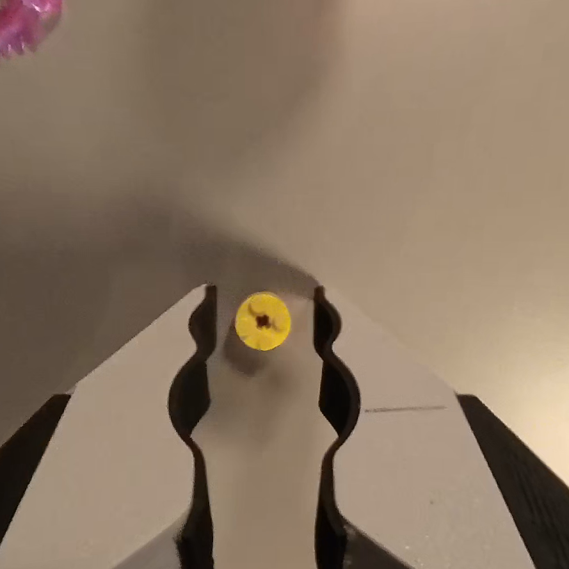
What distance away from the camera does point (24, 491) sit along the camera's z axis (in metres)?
0.072

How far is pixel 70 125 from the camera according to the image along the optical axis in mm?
150

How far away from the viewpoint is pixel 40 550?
6.3cm

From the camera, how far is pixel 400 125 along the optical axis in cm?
15.4

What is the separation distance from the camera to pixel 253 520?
0.521ft

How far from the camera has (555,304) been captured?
0.521 ft

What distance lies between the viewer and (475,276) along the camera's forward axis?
15.7 cm
